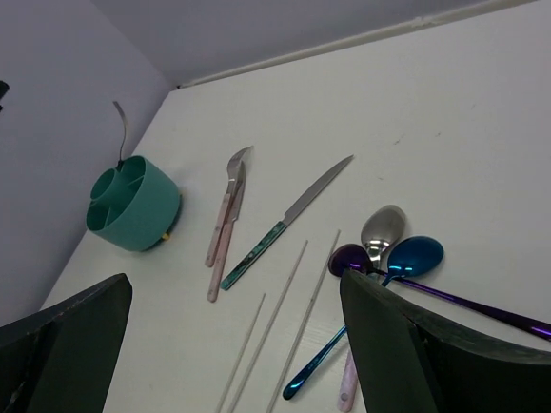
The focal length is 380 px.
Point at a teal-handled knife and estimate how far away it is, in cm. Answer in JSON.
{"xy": [324, 181], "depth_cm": 46.7}
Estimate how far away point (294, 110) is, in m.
0.582
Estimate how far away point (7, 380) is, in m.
0.073
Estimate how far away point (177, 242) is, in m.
0.596
